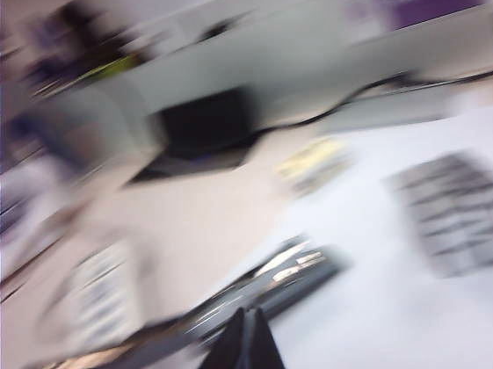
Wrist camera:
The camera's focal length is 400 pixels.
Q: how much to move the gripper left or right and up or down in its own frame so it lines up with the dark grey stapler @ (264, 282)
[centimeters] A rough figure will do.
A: You'd move 1 centimeter left and 16 centimeters down.
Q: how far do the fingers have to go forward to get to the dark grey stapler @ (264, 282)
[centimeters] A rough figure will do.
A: 15 centimeters from the fingertips.
